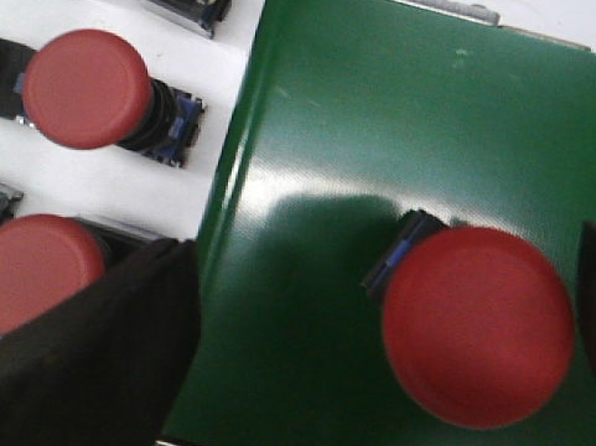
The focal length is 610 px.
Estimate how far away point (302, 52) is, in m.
0.201
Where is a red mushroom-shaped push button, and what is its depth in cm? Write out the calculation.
Location: (478, 322)
Edges: (478, 228), (478, 428)
Span in pixels = 428 - 228 = 200 px
True span: about 3.5 cm
Depth = focal length * true span / span in pixels = 610 * 3.5 / 200 = 10.7 cm
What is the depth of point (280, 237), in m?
0.193
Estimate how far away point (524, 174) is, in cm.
20.0
